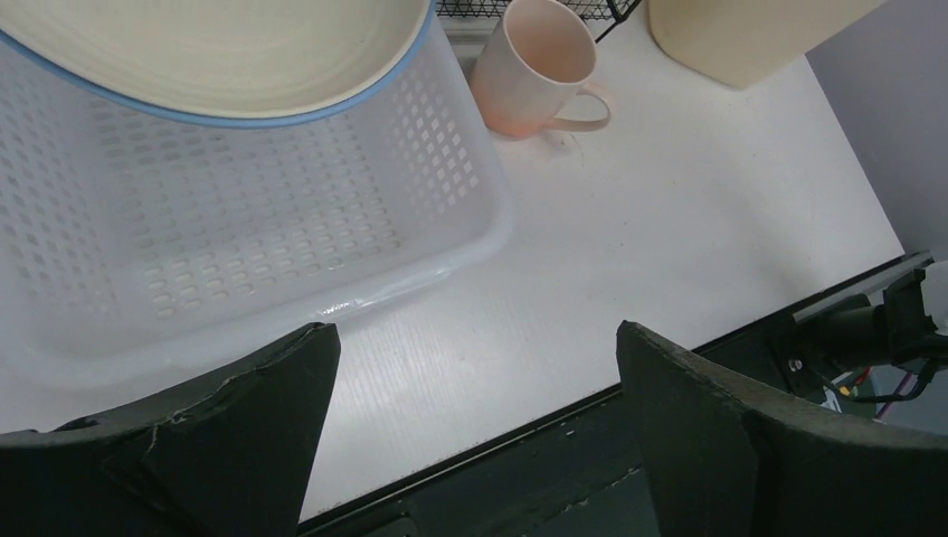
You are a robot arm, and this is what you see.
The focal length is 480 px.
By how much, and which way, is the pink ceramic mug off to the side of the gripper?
7.3 cm right
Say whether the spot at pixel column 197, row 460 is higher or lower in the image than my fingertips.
lower
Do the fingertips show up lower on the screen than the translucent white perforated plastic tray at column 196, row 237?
yes
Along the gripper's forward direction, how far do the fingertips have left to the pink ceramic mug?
~35.9 cm
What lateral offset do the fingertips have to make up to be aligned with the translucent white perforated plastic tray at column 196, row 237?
18.8 cm left
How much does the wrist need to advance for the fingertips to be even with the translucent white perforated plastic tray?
~15.4 cm
